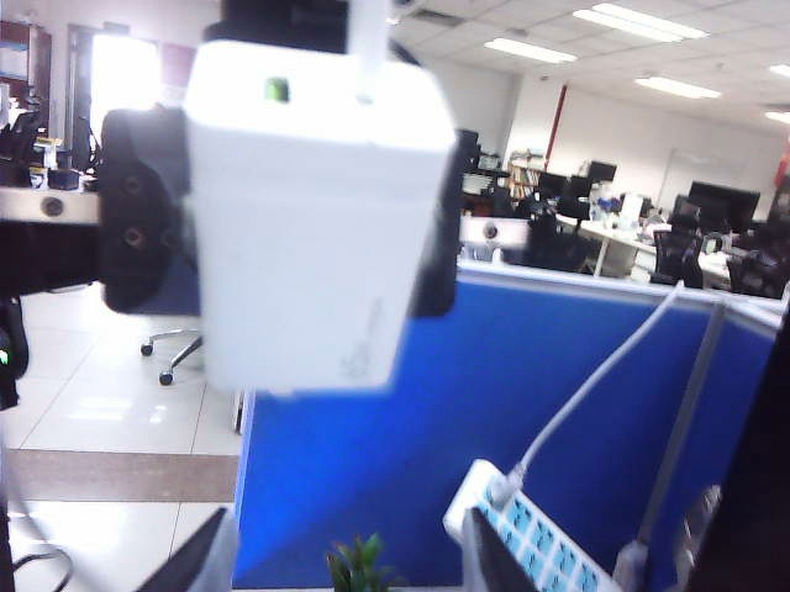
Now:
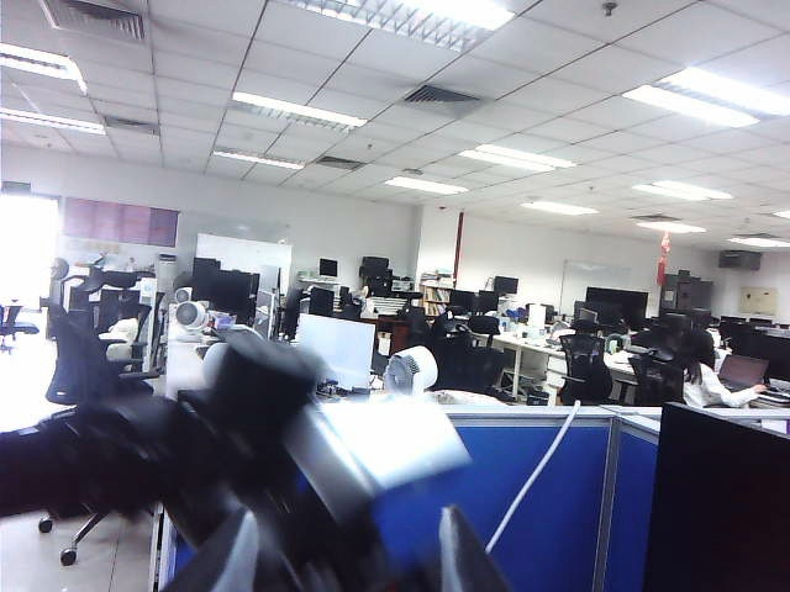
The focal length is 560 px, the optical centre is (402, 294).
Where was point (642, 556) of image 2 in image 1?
[721, 445]
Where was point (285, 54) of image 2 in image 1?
out of view
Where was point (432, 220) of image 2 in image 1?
[531, 92]
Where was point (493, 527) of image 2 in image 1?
[567, 394]
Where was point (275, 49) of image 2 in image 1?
out of view
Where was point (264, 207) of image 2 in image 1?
hidden
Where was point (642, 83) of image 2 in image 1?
out of view
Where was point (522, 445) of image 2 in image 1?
[611, 320]
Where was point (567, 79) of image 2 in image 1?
out of view
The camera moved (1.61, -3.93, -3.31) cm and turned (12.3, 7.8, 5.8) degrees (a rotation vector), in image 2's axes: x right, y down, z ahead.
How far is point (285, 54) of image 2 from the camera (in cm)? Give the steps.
Same point in image 1: out of view, so can't triangulate
Depth by eye ≈ 362.5 cm
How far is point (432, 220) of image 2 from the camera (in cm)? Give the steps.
Same point in image 1: (531, 92)
Lens distortion: small
With the camera's turn undone = (531, 92) rotated by (-12.3, -7.8, -5.8) degrees = (434, 215)
Parallax in y = 215 − 220 = -5 px, too small to triangulate
Depth by eye ≈ 679.1 cm
